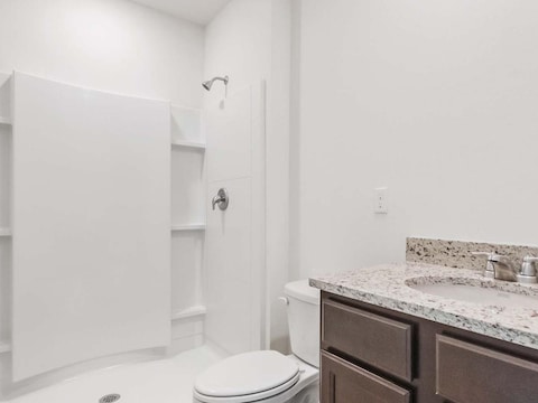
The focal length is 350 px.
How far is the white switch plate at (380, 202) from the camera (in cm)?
149.3
